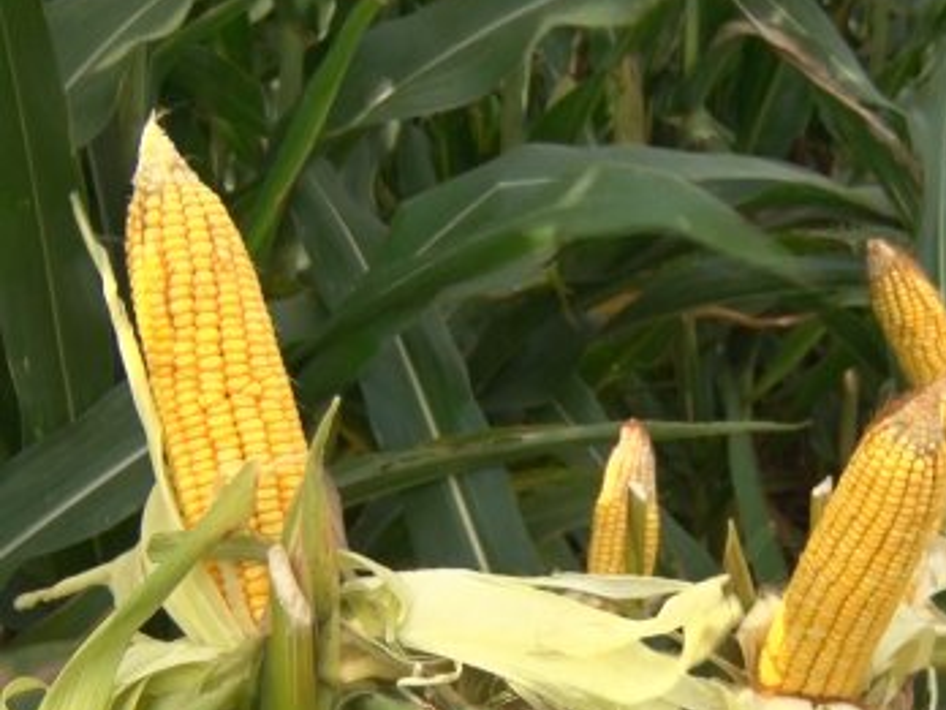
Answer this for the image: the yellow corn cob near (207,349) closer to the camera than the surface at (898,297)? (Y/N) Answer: Y
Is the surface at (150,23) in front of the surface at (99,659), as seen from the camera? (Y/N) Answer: N
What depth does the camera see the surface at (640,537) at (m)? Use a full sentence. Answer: Along the camera's viewing axis, the surface at (640,537) is 1.193 metres out.
